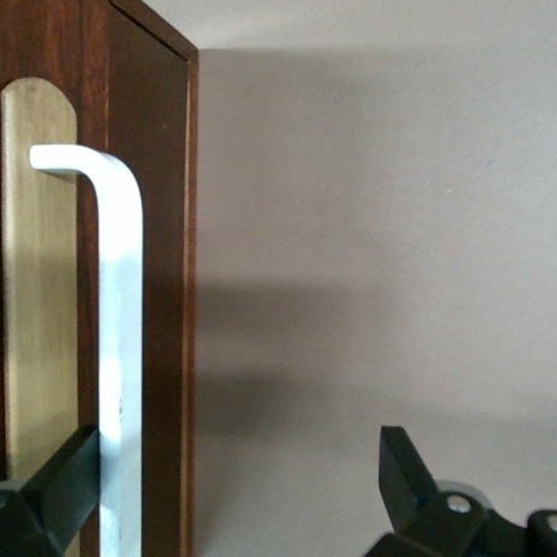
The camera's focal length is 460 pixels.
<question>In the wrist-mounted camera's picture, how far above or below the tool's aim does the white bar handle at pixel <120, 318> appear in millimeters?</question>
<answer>Up 52 mm.</answer>
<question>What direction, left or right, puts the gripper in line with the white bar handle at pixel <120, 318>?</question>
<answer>Left.</answer>
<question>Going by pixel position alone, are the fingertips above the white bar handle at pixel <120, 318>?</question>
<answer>No.</answer>
